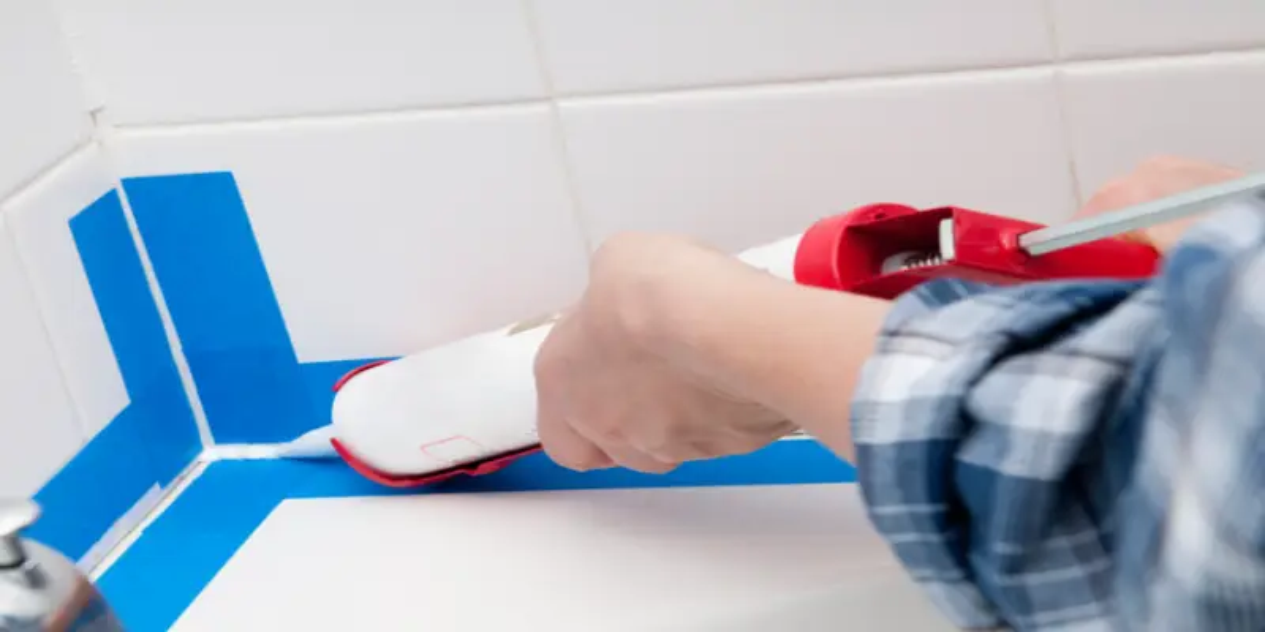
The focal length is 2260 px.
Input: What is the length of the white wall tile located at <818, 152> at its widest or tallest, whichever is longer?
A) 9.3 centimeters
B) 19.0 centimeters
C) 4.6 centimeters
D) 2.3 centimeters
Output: B)
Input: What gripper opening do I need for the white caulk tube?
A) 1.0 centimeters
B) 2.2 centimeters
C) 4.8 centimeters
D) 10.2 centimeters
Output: C)
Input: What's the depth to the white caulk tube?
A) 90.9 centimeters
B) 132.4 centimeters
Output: A)
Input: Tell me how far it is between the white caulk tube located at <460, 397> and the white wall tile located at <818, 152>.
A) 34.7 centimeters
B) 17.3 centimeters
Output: B)
